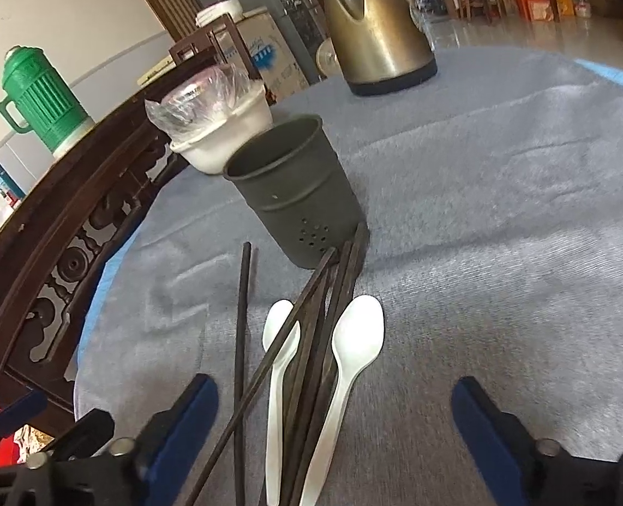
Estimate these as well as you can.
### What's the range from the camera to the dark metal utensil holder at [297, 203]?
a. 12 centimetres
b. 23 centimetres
b.

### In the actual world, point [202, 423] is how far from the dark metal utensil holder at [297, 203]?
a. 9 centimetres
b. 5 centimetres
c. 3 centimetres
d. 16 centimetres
d.

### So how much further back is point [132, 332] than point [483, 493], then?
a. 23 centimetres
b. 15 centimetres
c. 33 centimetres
a.

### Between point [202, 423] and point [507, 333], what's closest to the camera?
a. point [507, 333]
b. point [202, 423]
b.

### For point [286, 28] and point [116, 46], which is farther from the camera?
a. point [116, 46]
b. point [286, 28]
b.

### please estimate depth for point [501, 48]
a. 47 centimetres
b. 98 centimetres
a.

